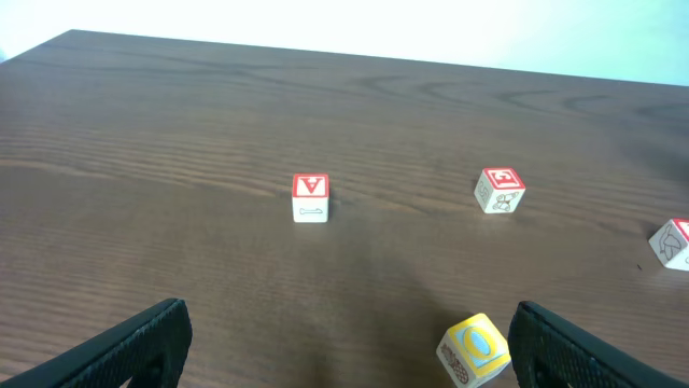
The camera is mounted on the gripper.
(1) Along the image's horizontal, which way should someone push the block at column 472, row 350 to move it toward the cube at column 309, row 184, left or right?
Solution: Left.
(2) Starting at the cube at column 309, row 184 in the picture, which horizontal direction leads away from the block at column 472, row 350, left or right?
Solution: Left.
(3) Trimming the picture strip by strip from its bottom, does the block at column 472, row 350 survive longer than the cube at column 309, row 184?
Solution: No.
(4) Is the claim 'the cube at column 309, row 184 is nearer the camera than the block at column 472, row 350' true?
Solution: No.
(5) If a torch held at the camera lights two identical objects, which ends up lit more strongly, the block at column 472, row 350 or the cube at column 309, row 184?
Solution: The block.
